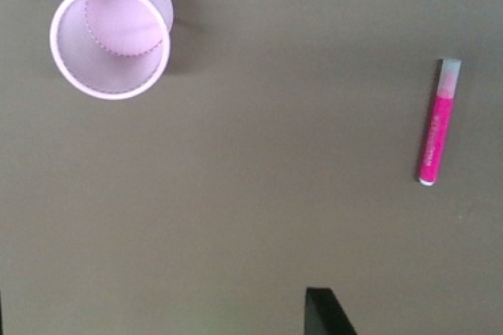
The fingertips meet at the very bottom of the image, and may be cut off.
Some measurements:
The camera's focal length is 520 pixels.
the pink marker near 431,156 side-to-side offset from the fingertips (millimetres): 255 right
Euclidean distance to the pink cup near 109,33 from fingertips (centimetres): 35.0
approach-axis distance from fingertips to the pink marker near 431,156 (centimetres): 34.9
